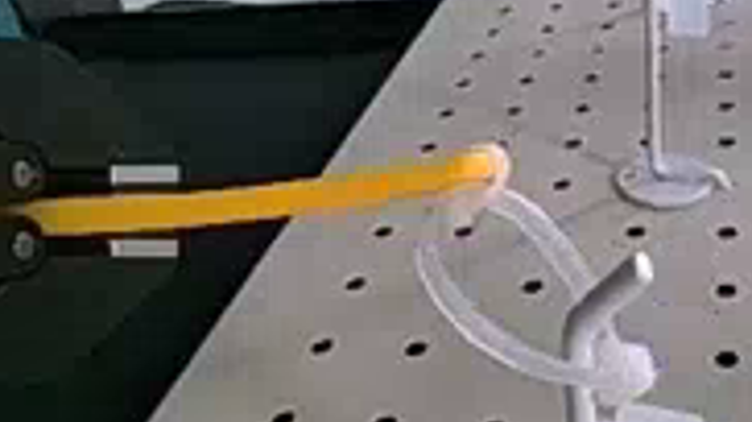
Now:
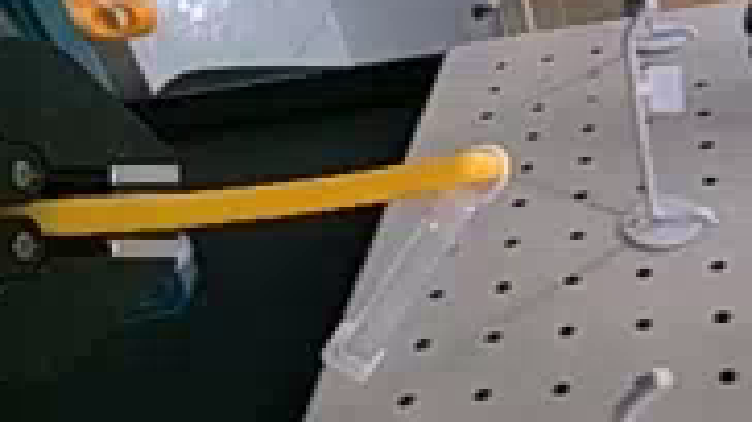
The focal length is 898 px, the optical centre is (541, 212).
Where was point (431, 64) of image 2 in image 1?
[424, 7]
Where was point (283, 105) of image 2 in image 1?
[259, 35]
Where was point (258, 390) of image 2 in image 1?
[155, 323]
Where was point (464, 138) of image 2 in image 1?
[449, 76]
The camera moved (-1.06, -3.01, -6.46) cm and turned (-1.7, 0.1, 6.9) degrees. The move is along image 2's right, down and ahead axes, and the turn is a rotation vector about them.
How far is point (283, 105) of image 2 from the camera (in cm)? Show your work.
Match in image 1: (259, 35)
Lens distortion: small
With the camera's turn undone = (259, 35) rotated by (1.7, -0.1, -6.9) degrees = (235, 43)
Disparity in y = 43 - 105 = -62 px
Pixels from centre = 43 - 212 = -169 px
Depth = (focal length * move down - pixels from centre * move ahead) / disparity = (898 * (-3.01) - (-169) * (-6.46)) / (-62) = (-2702.98 - 1091.74) / (-62) = -3794.72 / (-62) = 61.2 cm
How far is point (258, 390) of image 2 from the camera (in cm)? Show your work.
Match in image 1: (155, 323)
Lens distortion: small
With the camera's turn undone = (155, 323) rotated by (1.7, -0.1, -6.9) degrees = (169, 342)
Disparity in x = 169 - 258 = -89 px
Pixels from centre = 169 - 541 = -372 px
Depth = (focal length * move right - pixels from centre * move ahead) / disparity = (898 * (-1.06) - (-372) * (-6.46)) / (-89) = (-951.88 - 2403.12) / (-89) = -3355 / (-89) = 37.7 cm
